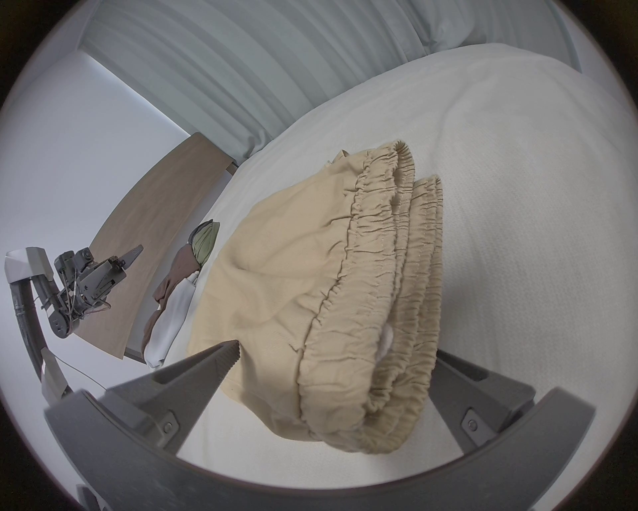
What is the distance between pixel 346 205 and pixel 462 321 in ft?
0.301

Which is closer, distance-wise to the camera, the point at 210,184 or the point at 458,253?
the point at 458,253

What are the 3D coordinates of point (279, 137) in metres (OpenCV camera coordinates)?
(-0.234, -0.712, 0.904)

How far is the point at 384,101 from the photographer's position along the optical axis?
0.917 feet

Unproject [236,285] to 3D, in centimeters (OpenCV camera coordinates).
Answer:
(-6.7, 2.4, 13.2)

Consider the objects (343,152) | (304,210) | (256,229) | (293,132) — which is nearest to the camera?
(304,210)

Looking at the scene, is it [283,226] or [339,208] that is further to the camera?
[283,226]

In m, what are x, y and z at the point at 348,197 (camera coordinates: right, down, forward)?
(0.019, -0.039, 0.109)

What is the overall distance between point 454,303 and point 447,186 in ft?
0.276

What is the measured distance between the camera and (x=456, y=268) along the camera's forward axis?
7.9 cm

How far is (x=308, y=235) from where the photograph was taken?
0.117 metres

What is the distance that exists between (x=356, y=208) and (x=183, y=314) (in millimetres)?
450

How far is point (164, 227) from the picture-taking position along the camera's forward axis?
76.7 centimetres

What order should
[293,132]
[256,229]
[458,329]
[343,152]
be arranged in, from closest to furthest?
[458,329] < [256,229] < [343,152] < [293,132]

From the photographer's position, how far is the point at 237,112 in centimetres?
90.1

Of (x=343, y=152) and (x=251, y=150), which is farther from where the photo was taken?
(x=251, y=150)

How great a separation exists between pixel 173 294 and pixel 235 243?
1.223 feet

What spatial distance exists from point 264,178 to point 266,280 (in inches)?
17.29

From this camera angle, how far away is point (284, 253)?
124mm

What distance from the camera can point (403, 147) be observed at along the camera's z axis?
0.094 meters

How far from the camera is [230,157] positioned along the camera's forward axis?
118.1 centimetres

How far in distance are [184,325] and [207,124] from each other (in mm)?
1358

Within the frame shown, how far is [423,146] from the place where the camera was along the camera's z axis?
0.135m
